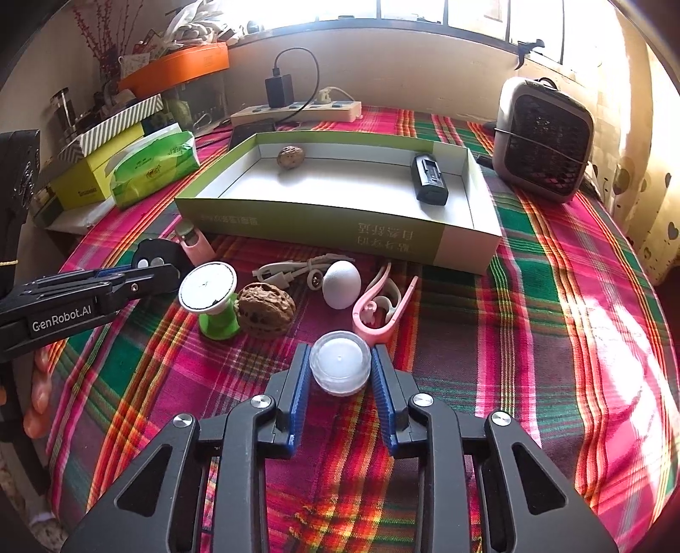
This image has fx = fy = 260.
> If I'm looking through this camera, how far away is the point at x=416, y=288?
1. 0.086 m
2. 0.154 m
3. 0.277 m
2
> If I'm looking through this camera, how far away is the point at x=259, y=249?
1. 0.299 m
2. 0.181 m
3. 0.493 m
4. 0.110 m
2
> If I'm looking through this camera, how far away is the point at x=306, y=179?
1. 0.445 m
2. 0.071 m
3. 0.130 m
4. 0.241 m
4
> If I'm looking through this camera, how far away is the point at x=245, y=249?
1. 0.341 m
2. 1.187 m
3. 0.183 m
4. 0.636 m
3
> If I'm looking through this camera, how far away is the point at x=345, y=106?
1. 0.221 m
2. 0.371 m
2
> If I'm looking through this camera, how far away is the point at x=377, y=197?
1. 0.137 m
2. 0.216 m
2
